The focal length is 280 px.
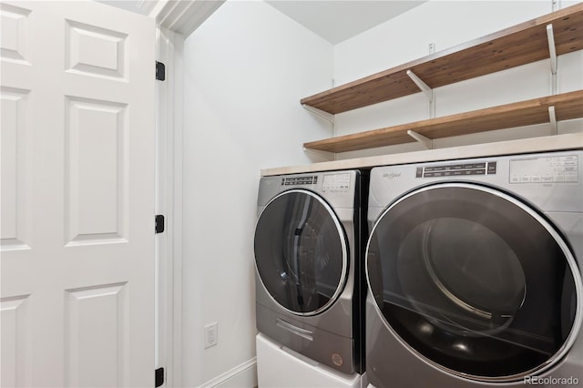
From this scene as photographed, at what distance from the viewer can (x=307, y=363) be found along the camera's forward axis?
1.38m

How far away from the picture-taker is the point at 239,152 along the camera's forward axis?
1.73 metres

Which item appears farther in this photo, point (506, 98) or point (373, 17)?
point (373, 17)

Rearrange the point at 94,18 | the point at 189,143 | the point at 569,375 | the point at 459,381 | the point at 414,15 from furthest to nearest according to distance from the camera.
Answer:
the point at 414,15 > the point at 189,143 > the point at 94,18 > the point at 459,381 > the point at 569,375

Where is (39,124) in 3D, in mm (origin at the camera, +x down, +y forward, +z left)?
(-258, 1045, 931)

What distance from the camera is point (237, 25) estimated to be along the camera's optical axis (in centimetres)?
174

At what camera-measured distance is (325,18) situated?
206 centimetres

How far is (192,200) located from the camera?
1.51 m

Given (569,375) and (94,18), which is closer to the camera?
(569,375)

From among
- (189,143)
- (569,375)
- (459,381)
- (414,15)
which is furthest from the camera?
(414,15)

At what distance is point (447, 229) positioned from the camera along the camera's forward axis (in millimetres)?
994

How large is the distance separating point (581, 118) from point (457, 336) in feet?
4.18

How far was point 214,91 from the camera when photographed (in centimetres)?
163

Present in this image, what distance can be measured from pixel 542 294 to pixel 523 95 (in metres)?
1.23

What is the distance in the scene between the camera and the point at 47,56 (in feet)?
3.46

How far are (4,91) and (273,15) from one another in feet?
5.18

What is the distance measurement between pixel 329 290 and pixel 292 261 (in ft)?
0.82

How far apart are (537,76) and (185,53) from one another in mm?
1880

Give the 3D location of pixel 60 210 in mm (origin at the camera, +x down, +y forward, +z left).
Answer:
(64, 1081, 883)

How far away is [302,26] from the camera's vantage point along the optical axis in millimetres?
2152

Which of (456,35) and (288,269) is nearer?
(288,269)

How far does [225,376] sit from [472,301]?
4.47 ft

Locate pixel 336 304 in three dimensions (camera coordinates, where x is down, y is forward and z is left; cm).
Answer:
(50, 127, -20)
